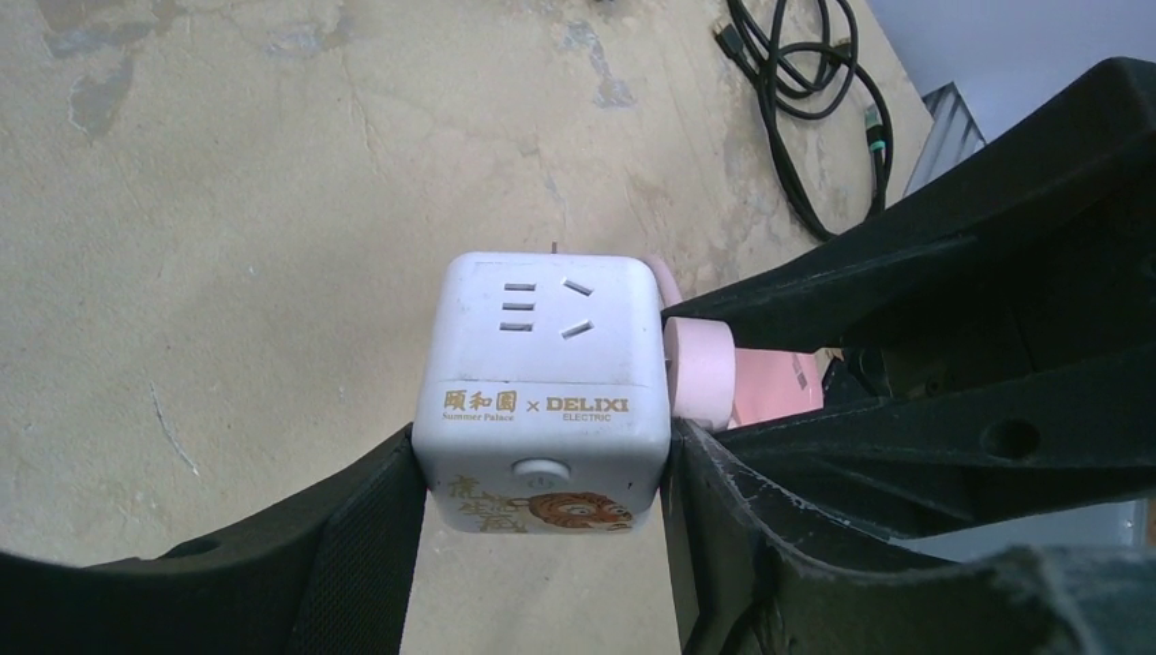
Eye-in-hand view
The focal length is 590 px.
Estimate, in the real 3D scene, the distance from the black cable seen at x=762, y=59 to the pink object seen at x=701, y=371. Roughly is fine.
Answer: roughly 0.37 m
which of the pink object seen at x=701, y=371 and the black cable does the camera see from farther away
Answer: the black cable
